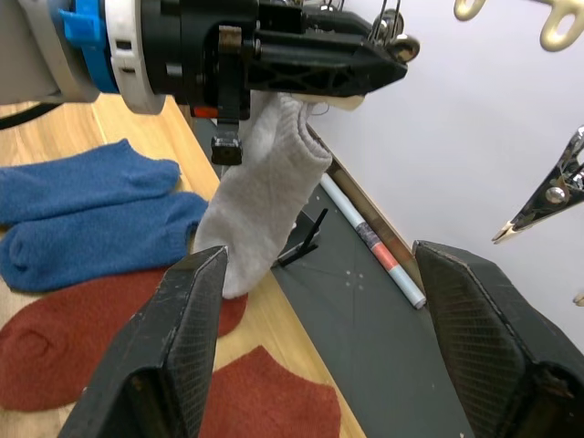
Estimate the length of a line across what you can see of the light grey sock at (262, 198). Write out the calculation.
Physical size ≈ 6.2 cm
Edge pixels: (220, 181), (297, 213)
Size in pixels = sqrt((297 - 220)^2 + (213 - 181)^2) = 83 px
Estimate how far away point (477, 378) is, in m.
0.071
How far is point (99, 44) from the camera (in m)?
0.129
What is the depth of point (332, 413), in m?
0.257
